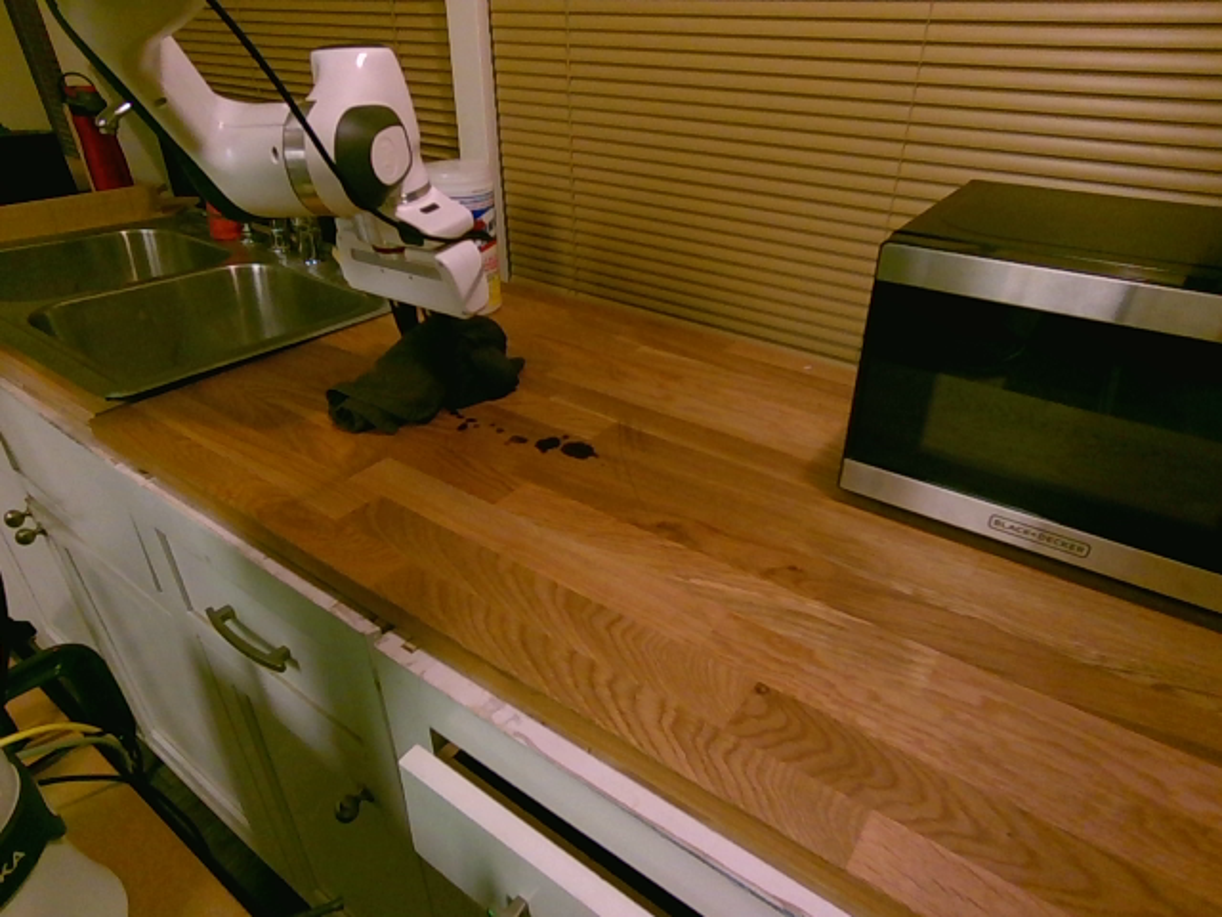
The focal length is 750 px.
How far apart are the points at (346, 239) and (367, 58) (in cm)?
21.0
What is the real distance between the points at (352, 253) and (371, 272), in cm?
3.2
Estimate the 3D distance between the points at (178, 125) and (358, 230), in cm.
19.3
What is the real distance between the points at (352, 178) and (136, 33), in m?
0.176
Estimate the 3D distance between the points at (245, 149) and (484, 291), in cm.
24.5
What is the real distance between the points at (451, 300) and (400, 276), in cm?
7.5
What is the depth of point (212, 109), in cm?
62.5
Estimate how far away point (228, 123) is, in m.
0.632
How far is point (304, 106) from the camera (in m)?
0.628
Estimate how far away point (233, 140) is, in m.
0.630
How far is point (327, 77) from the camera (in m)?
0.647
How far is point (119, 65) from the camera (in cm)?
52.5
